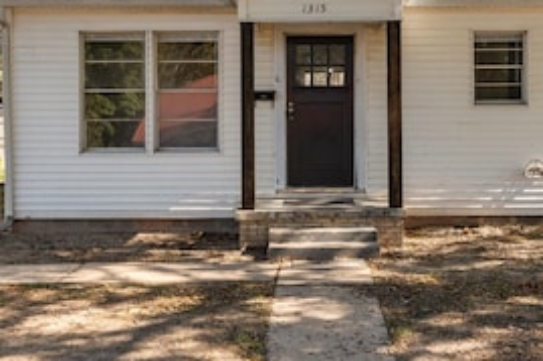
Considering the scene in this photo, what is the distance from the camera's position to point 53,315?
6194mm

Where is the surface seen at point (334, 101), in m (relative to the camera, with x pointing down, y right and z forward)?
(-1.09, 0.87, 9.42)

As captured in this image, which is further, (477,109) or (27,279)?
(477,109)

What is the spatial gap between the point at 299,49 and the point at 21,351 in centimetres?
556

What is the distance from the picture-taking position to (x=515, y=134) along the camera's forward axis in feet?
30.4

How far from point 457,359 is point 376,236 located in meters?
3.45

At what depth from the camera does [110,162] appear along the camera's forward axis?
31.4 ft

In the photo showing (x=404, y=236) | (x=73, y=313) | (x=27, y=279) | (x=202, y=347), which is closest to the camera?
(x=202, y=347)

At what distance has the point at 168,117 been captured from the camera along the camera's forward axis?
966 centimetres

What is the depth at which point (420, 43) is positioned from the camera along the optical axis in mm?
9166

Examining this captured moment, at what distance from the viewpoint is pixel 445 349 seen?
4.97 metres

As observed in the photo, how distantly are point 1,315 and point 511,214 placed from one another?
6464mm

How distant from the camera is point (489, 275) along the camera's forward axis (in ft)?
23.2

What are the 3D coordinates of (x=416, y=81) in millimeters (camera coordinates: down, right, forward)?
(-1347, 1978, 9237)

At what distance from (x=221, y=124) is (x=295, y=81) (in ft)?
3.83

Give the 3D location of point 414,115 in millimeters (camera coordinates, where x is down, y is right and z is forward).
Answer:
(-884, 1954, 9287)

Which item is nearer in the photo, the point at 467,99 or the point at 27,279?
the point at 27,279

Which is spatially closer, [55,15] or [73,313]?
[73,313]

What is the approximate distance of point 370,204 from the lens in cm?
869

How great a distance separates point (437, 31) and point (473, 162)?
6.08 ft

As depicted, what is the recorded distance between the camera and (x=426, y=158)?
368 inches

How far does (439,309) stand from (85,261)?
4275 millimetres

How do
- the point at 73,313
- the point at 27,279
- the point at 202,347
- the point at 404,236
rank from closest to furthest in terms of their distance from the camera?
the point at 202,347 → the point at 73,313 → the point at 27,279 → the point at 404,236
